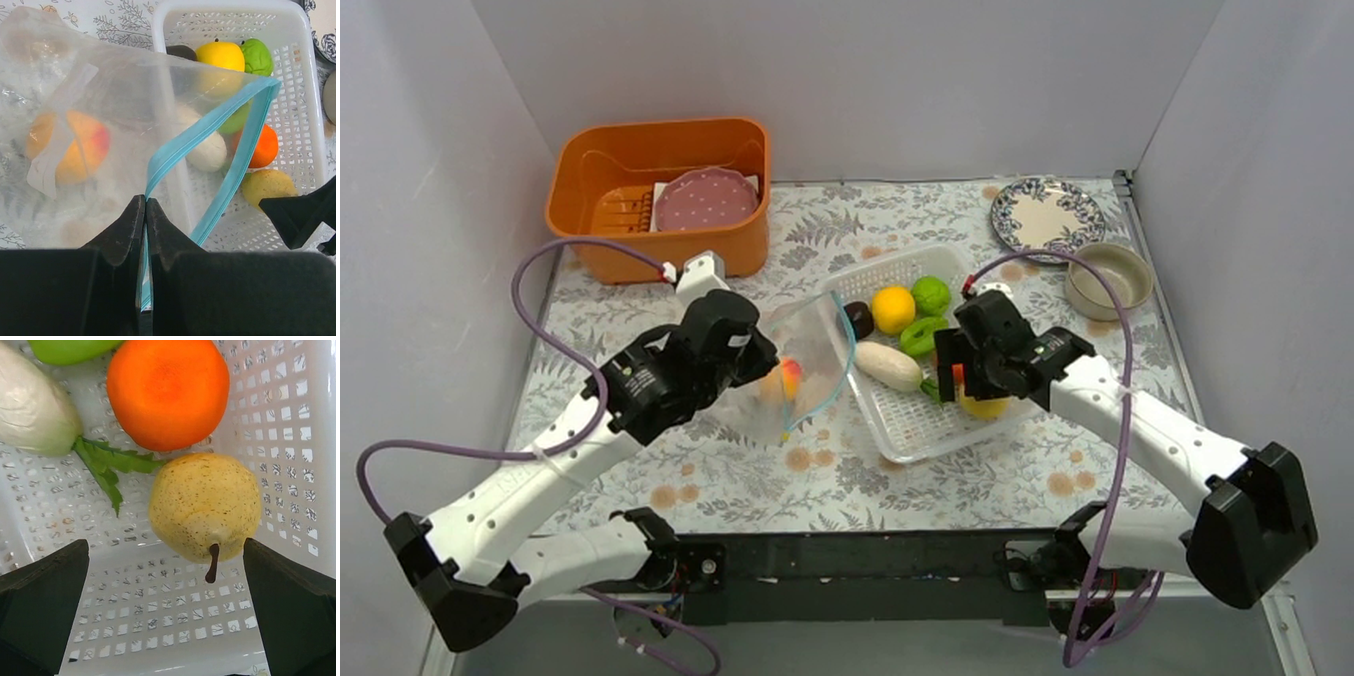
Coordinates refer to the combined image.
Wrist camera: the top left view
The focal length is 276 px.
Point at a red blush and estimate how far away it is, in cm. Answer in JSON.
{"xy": [100, 138], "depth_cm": 32.3}
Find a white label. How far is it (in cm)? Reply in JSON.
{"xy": [45, 168], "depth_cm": 31.1}
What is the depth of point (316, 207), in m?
0.297
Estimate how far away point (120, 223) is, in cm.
10.3
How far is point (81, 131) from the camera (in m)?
0.313
